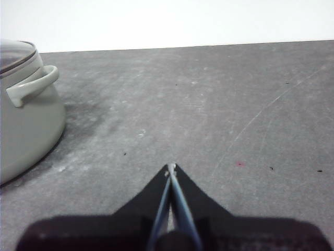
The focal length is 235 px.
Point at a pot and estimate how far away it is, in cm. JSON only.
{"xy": [26, 120], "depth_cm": 29.0}
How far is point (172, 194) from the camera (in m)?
0.112
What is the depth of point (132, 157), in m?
0.332
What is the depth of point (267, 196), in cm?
25.5
